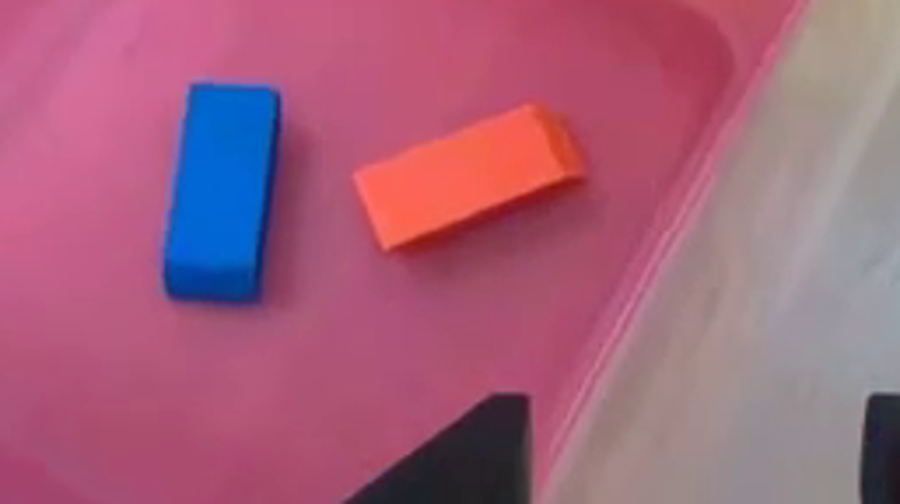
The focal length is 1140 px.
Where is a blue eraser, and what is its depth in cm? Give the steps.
Pixel: (229, 141)
Endpoints: (207, 299), (237, 84)
Span in pixels = sqrt((237 - 207)^2 + (299 - 84)^2) = 217 px
Actual span: about 5.0 cm
Depth = focal length * actual span / span in pixels = 1140 * 5.0 / 217 = 26.3 cm
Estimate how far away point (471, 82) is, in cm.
27.4
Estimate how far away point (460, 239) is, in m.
0.26
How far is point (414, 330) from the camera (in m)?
0.26
